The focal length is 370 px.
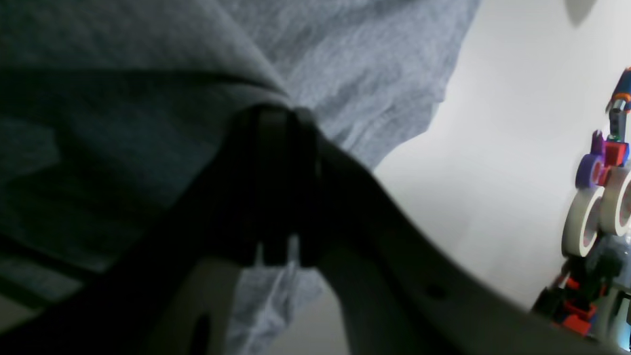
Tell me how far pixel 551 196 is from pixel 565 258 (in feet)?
0.578

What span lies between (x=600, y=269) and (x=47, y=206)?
30.73 inches

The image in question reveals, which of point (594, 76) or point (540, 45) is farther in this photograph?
point (594, 76)

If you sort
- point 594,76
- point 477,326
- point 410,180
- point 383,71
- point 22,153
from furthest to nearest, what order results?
point 594,76 → point 410,180 → point 383,71 → point 22,153 → point 477,326

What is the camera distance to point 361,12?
182 mm

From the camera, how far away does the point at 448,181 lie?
0.324 m

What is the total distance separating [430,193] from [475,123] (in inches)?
3.19

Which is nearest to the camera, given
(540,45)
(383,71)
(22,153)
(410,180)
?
(22,153)

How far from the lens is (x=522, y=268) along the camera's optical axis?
0.504 meters

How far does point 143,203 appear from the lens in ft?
0.423

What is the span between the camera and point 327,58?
0.577 ft

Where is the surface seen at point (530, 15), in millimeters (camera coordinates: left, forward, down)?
(-204, 362, -154)

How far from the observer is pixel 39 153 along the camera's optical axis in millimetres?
107

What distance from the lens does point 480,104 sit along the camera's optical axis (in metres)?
0.333

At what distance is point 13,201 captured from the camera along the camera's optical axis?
10.6 centimetres

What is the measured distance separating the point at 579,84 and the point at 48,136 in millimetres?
595

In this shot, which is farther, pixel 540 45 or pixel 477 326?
pixel 540 45

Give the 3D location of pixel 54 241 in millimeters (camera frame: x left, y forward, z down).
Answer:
(85, 115, 21)

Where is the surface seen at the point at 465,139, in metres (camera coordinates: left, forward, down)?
(-0.127, 0.327, -0.033)

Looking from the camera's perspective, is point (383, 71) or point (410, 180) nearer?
point (383, 71)

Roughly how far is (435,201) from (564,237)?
40.5cm

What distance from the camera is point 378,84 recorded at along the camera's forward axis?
205mm

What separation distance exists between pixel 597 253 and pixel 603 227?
1.72 inches
